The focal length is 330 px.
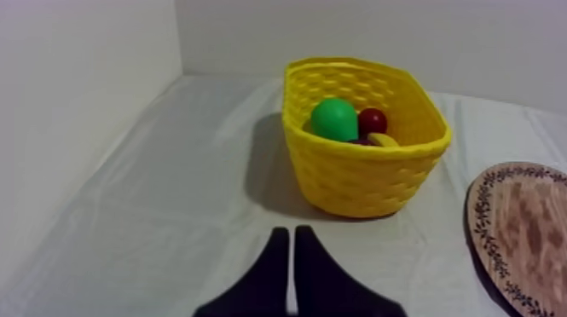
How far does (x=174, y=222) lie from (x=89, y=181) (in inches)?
7.09

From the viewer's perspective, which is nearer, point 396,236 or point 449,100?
point 396,236

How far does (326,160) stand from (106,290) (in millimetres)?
267

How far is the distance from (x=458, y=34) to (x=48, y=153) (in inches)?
30.06

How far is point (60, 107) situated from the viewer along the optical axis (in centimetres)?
36.2

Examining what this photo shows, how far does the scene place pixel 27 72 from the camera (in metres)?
0.291

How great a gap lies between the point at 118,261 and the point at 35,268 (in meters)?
0.121

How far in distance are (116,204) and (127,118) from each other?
7.93 inches

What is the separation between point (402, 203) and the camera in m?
0.359

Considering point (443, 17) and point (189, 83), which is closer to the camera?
point (443, 17)

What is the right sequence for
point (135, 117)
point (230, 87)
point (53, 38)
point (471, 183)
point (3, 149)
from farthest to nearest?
point (230, 87), point (135, 117), point (471, 183), point (53, 38), point (3, 149)

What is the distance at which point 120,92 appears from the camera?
1.646ft

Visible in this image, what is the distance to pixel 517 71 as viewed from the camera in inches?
23.66

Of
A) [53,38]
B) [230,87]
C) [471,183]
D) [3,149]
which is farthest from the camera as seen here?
[230,87]

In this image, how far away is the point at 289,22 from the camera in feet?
2.109

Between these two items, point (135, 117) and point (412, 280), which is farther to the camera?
point (135, 117)

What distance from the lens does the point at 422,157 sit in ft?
0.998

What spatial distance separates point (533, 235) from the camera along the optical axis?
315 millimetres

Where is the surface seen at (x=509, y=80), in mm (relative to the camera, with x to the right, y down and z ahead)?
(524, -182, 618)

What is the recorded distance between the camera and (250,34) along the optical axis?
0.666m

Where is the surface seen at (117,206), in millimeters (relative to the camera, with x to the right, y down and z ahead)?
(-220, 63, 394)

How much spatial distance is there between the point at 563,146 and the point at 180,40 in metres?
0.861

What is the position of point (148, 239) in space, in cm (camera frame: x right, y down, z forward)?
(-15.6, 9.3, 35.1)
